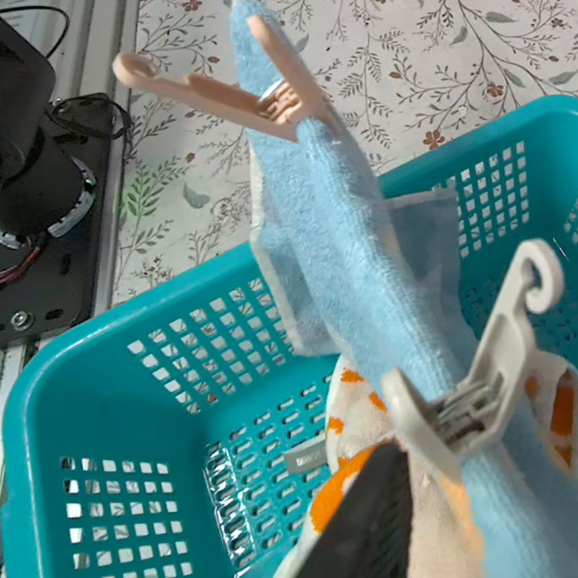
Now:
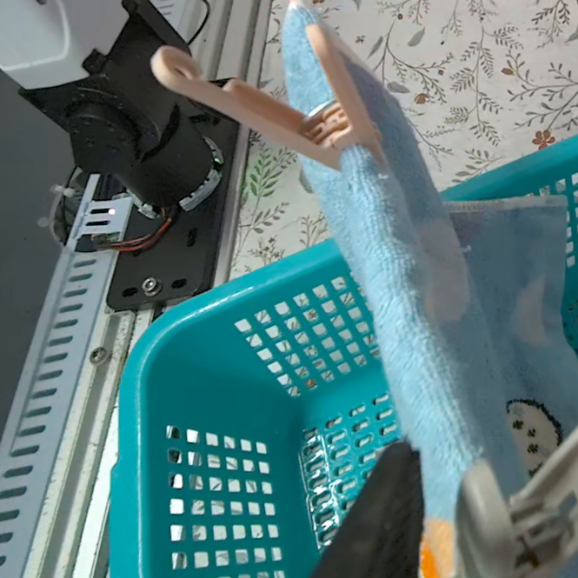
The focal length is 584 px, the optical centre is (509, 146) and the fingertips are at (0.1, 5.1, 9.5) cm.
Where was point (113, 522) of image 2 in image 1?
[6, 562]
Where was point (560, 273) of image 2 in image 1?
[455, 262]
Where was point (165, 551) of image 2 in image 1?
out of view
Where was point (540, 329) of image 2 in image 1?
[440, 313]
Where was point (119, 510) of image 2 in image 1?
[13, 548]
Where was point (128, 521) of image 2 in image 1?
[25, 557]
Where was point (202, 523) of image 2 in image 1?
[107, 549]
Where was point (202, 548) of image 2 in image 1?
[109, 572]
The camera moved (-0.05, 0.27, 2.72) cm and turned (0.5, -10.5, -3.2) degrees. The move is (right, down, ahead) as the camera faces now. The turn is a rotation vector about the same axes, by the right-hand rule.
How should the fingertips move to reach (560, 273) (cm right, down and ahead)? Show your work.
In image 1: (455, 262)
Lens distortion: small
Corrected for the turn = (455, 262) rotated by (-0.5, 10.5, 3.2) degrees = (556, 267)
Parallax in y = 267 - 273 = -6 px, too small to triangulate
Depth by eye ≈ 35.5 cm
Right of the camera ≈ 3.1 cm
Down from the camera ≈ 7.2 cm
From the fingertips = (right, down, depth) - fingertips = (3.1, 7.2, 35.5) - (0.1, 5.1, 9.5) = (3.0, 2.1, 26.0) cm
Between the fingers? no
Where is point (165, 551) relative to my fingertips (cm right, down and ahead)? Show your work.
In image 1: out of view, so can't triangulate
Depth by eye ≈ 25.1 cm
Right of the camera ≈ -14.8 cm
Down from the camera ≈ 16.3 cm
From the fingertips = (right, down, depth) - fingertips = (-14.8, 16.3, 25.1) - (0.1, 5.1, 9.5) = (-14.9, 11.2, 15.6) cm
Between the fingers? no
